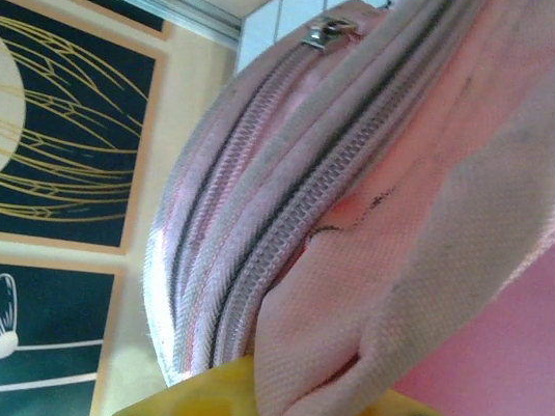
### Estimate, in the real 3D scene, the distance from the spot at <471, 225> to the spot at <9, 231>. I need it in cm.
62.3 centimeters

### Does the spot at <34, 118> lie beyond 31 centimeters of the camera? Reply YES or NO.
YES

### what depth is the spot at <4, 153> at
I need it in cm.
54.1 centimeters

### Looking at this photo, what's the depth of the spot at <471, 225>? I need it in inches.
2.8 inches

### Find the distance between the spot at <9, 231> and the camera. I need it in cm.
54.6 centimeters

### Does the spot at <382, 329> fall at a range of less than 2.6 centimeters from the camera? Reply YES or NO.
NO

